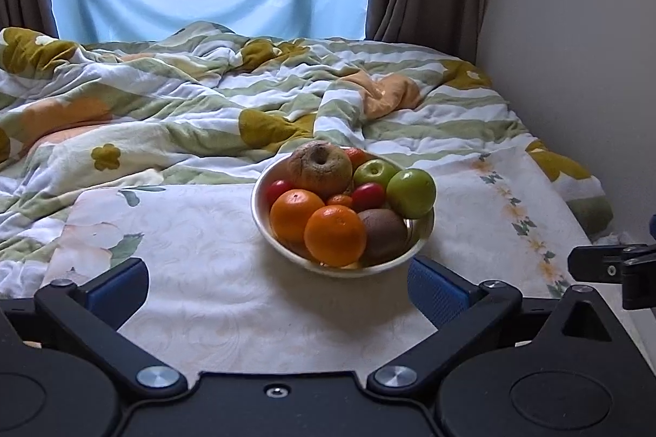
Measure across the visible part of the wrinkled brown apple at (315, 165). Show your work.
Physical span ≈ 7.2 cm
Edge pixels: (291, 155), (351, 181)
Span in the image = √((351 - 291)² + (181 - 155)²) = 65 px
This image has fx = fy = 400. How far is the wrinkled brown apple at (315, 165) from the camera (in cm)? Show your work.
Depth = focal length × physical span / span in the image = 400 × 7.2 / 65 = 44.3 cm
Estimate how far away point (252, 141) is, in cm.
86.7
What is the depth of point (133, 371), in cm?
6.2
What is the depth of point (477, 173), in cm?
52.8
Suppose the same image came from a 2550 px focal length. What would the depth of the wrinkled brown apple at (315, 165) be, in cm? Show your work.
Depth = focal length × physical span / span in the image = 2550 × 7.2 / 65 = 282.5 cm
